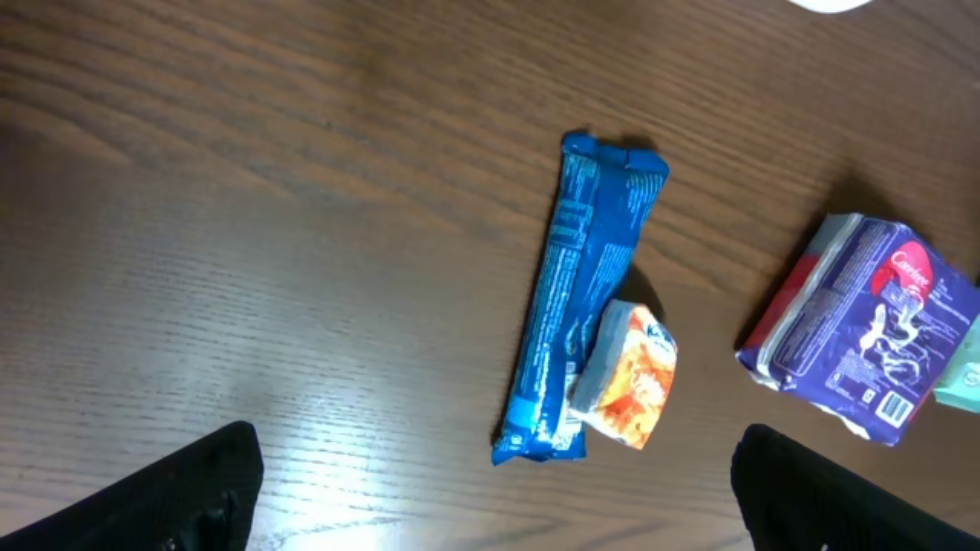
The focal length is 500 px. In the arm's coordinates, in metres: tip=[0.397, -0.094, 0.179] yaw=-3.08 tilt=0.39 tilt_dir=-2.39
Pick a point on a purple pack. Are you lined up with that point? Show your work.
Purple pack: pixel (859, 334)
Going straight down, the gripper lands at: (386, 268)
Offset right in the image: about 0.278 m
Offset up in the image: about -0.042 m
Image right, in the arm's axes = (cos(yaw), sin(yaw)) = (cos(-3.08), sin(-3.08)) = (-0.998, -0.062)
Image up, in the arm's axes = (-sin(yaw), cos(yaw)) = (0.062, -0.998)
Move = offset right * image right + offset up * image up = 0.278 * (-0.998, -0.062) + (-0.042) * (0.062, -0.998) = (-0.280, 0.025) m
New position = tip + move = (0.397, -0.094) + (-0.280, 0.025) = (0.117, -0.069) m
Distance to move = sqrt((-0.280)^2 + 0.025^2) = 0.281 m
Lined up (within 0.02 m)? 0.281 >= 0.02, so no
